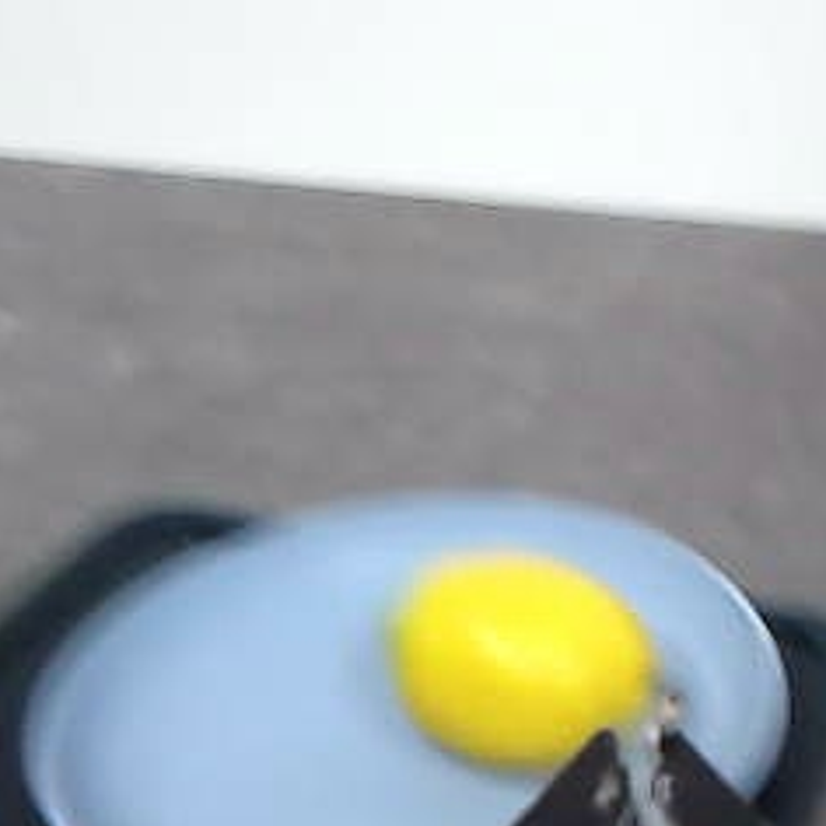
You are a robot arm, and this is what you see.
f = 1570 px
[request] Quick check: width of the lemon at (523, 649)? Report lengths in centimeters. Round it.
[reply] Maybe 7 centimeters.
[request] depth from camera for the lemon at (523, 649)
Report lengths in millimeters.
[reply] 409 millimeters.
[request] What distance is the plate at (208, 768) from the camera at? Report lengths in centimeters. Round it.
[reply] Its depth is about 44 centimeters.
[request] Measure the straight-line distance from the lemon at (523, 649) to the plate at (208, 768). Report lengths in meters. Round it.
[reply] They're about 0.10 meters apart.
